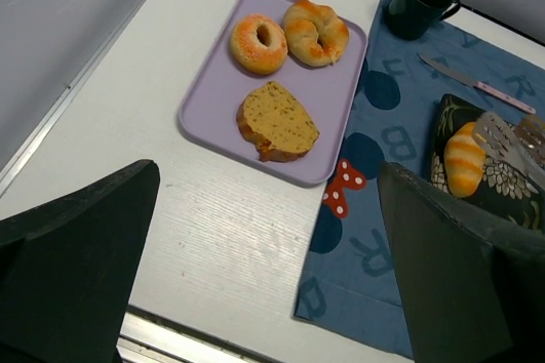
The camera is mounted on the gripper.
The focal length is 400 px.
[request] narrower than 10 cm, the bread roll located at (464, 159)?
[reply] yes
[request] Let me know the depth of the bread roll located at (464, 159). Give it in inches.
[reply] 22.6 in
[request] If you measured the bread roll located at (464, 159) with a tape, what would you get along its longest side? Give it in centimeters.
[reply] 10.0 cm
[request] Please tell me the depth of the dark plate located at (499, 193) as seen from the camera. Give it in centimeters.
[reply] 60.2 cm
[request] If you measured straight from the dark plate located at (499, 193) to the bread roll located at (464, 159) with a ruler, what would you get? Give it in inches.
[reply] 3.5 in
